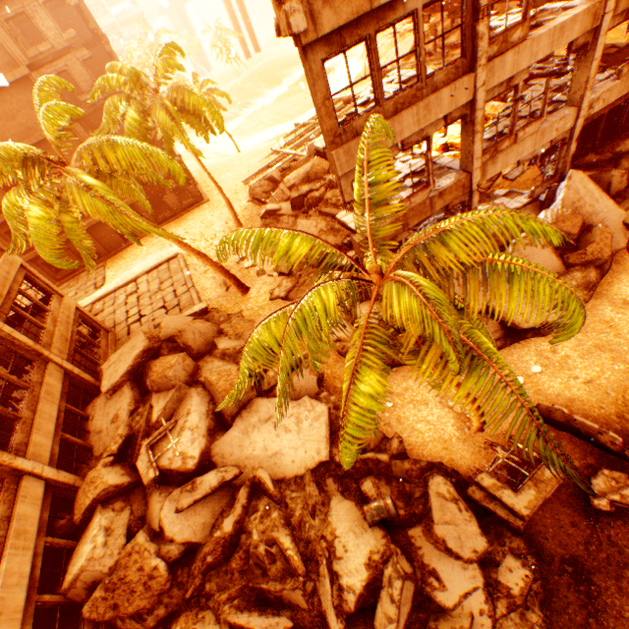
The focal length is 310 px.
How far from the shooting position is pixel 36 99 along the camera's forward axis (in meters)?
12.4

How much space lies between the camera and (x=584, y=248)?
11.3 metres

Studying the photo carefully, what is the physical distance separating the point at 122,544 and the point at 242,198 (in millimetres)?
25206

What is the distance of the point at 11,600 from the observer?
7.30m

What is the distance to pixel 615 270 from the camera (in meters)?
11.5

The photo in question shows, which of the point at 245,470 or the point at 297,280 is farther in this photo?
the point at 297,280

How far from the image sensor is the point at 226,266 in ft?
65.7

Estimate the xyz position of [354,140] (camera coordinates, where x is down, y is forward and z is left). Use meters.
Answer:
(-4.76, 8.58, -1.09)

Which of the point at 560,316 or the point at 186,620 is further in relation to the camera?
the point at 186,620

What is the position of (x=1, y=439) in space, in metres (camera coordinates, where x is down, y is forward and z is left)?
(4.27, 10.71, 10.66)

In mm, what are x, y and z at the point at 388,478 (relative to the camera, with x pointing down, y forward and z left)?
(4992, 9594, -2264)

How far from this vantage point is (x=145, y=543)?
8.70 meters

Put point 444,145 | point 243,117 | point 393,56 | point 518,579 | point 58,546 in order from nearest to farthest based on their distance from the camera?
point 518,579 → point 58,546 → point 444,145 → point 393,56 → point 243,117

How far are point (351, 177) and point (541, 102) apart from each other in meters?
7.78

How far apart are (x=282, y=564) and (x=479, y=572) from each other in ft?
15.6

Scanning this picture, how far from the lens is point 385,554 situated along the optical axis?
7.68 m

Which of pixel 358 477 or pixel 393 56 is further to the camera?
pixel 393 56

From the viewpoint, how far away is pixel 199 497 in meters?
9.46

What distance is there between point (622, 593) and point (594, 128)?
1742cm

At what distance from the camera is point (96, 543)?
8102 mm

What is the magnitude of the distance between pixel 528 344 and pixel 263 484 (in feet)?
31.4

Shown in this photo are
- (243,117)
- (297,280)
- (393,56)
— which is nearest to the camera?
(297,280)

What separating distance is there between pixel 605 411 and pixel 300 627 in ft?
32.2
